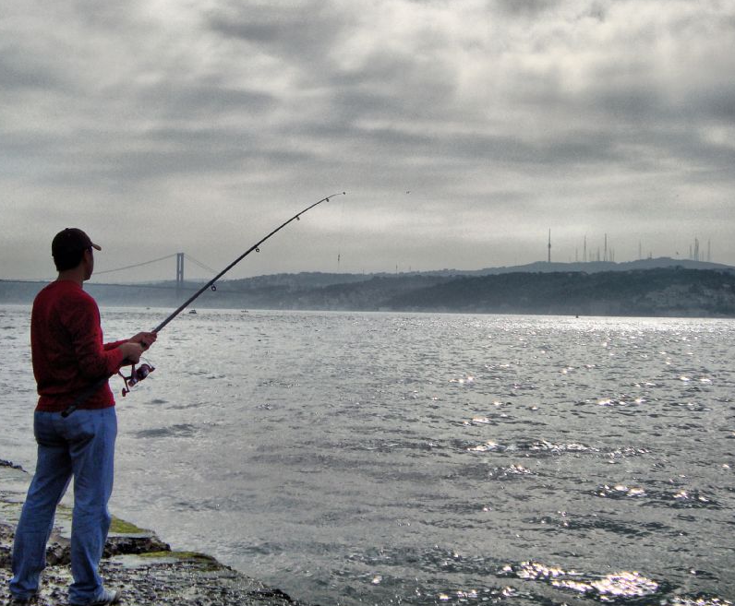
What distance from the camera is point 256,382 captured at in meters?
25.3

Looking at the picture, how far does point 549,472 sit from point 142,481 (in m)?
5.95

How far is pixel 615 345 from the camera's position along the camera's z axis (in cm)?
6817

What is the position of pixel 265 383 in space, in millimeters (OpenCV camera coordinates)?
(-3543, 2788, 25039)

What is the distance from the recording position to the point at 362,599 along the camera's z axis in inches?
218

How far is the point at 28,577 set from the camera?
11.5 feet

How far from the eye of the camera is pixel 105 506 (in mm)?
3515

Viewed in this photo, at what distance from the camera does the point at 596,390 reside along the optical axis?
25.9 meters

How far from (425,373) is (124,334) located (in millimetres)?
45778

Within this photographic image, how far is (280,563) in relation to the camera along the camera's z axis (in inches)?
250

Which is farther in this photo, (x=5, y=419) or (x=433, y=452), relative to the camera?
(x=5, y=419)

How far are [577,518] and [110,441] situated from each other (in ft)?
20.9

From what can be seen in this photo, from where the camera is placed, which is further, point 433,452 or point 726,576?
point 433,452

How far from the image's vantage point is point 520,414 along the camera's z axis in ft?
60.4

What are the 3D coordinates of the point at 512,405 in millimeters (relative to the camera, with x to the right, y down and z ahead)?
(4023, 2861, 20340)

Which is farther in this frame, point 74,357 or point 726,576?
point 726,576

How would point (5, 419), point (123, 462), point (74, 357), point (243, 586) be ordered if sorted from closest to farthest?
point (74, 357)
point (243, 586)
point (123, 462)
point (5, 419)

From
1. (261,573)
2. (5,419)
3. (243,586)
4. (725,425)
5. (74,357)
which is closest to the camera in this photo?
(74,357)

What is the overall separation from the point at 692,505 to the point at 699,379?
987 inches

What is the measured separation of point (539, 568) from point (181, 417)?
11.3 metres

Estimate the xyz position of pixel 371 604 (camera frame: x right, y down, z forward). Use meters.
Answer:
(0.03, 2.28, 5.45)

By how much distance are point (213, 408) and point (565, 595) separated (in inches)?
528

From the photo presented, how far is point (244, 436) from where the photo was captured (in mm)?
13582
